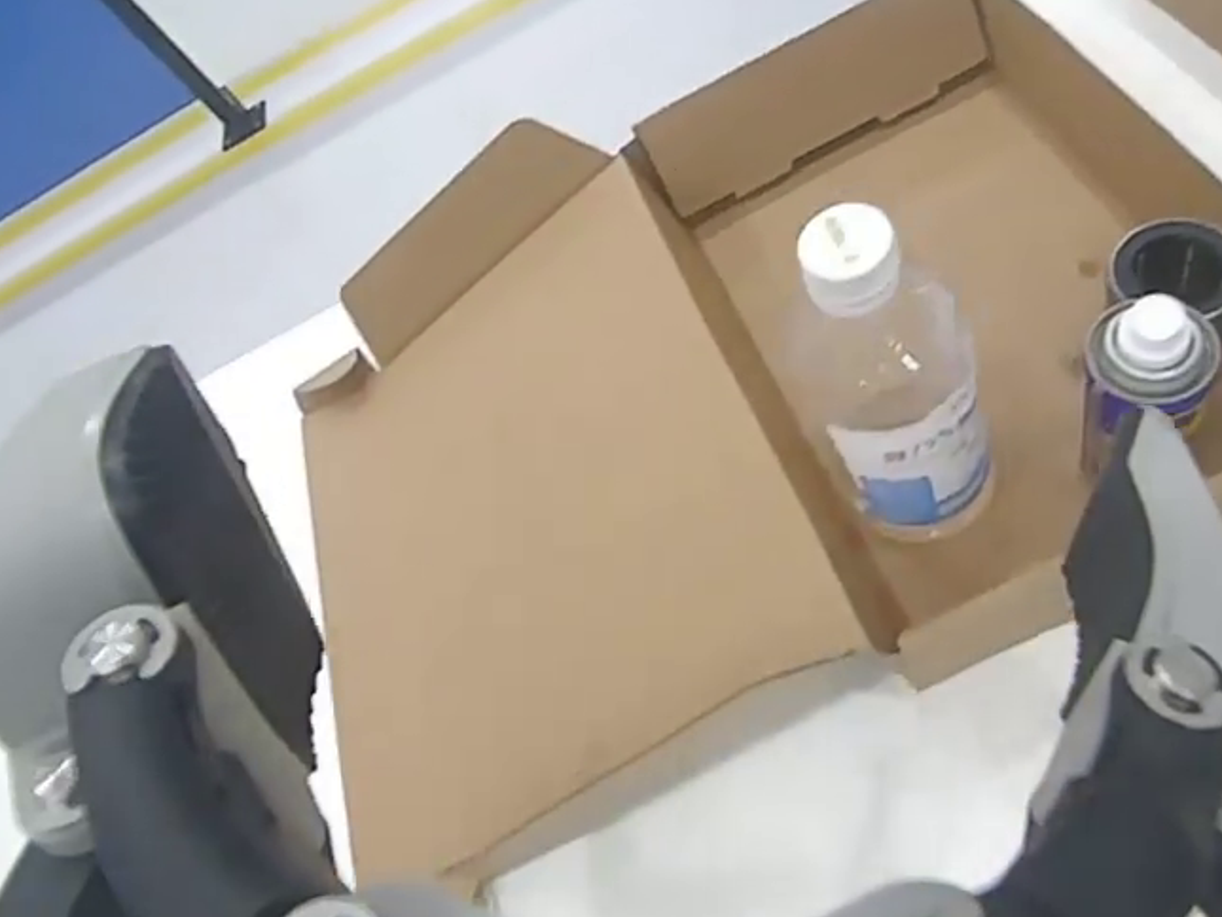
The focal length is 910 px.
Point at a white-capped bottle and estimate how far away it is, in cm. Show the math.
Pixel: (880, 345)
Edge pixels: (806, 410), (967, 330)
Size in the image = √((967 − 806)² + (410 − 330)²) = 180 px
Real size ≈ 6.1 cm
Depth = focal length × real size ÷ size in the image = 910 × 6.1 ÷ 180 = 30.8 cm
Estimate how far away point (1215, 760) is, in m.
0.077
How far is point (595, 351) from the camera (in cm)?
46.2
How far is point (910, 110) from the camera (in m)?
0.534
